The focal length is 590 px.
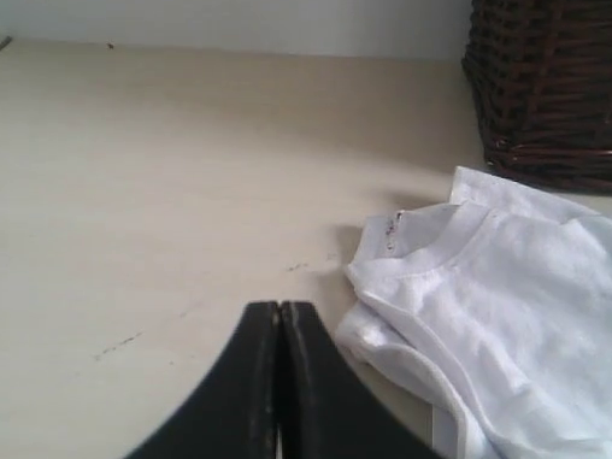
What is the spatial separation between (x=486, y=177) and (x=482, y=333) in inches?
5.08

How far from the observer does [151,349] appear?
0.331m

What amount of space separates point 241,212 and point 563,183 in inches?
9.66

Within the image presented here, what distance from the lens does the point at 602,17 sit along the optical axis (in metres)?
0.381

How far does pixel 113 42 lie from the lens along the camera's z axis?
26.50 inches

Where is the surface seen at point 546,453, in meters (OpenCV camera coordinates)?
(0.102, 0.095, 0.270)

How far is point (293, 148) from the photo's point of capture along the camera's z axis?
19.84 inches

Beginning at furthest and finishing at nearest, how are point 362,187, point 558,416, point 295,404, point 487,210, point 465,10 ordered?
point 465,10 > point 362,187 > point 487,210 > point 558,416 > point 295,404

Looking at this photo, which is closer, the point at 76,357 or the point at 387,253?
the point at 76,357

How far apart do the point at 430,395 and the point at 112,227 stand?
0.242 meters

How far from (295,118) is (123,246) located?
0.220 metres

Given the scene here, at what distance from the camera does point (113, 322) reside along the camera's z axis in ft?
1.136

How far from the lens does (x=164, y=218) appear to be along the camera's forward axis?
1.387ft

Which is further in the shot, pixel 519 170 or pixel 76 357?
pixel 519 170

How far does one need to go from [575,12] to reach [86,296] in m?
0.355

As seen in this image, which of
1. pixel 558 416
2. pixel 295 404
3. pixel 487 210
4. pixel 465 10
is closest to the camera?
pixel 295 404

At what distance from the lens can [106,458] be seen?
282 mm

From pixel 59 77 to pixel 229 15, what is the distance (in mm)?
195

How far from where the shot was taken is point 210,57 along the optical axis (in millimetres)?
655

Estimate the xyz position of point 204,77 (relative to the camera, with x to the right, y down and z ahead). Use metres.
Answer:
(-0.107, -0.160, 0.612)

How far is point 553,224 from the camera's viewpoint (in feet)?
1.197

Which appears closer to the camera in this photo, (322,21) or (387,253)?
(387,253)

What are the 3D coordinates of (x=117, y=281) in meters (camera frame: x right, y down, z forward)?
(-0.118, 0.032, 0.371)
